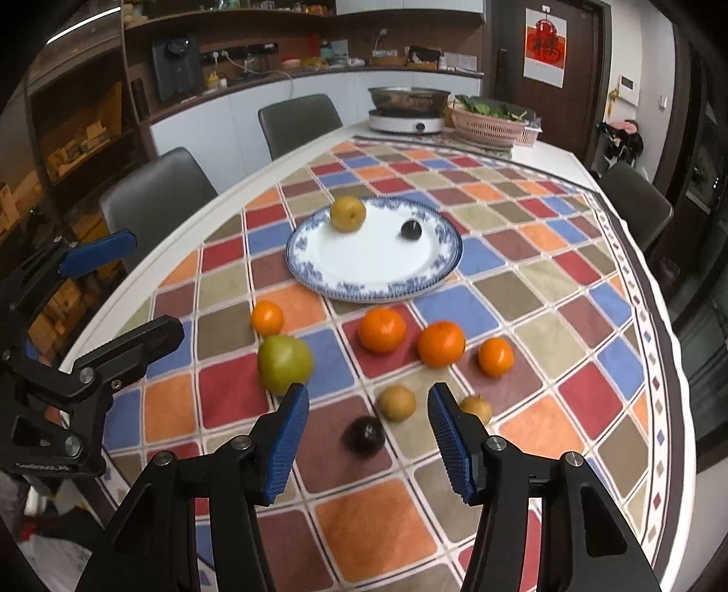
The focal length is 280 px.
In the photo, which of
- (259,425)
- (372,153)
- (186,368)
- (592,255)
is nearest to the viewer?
(259,425)

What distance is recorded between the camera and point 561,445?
0.575 feet

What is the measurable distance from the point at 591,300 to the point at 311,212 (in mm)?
425

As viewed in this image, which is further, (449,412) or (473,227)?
(473,227)

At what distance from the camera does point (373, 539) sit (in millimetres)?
146

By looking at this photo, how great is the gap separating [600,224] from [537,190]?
0.16 m

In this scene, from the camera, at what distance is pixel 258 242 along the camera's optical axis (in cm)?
37.0

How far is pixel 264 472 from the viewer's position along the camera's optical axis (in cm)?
6.8

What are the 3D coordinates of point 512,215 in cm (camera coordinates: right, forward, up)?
(23.7, 39.8, 16.1)

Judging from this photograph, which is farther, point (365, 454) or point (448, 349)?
point (448, 349)

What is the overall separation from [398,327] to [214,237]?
34.5 cm

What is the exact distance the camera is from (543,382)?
8.49 inches

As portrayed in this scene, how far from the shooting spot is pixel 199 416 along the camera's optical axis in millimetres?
208

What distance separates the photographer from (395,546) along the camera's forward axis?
14.2 centimetres

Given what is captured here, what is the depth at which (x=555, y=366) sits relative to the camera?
224 millimetres

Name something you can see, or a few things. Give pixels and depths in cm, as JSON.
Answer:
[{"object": "small brown fruit", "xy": [397, 402], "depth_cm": 19.3}, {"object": "dark plum", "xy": [412, 228], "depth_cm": 33.7}, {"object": "blue-rimmed plate", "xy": [364, 291], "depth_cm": 28.0}, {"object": "checked tablecloth", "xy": [523, 318], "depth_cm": 26.3}, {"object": "yellow pear", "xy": [347, 212], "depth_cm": 33.9}]

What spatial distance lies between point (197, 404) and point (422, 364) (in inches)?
8.29

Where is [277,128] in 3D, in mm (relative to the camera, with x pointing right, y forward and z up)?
(-307, 762, 624)
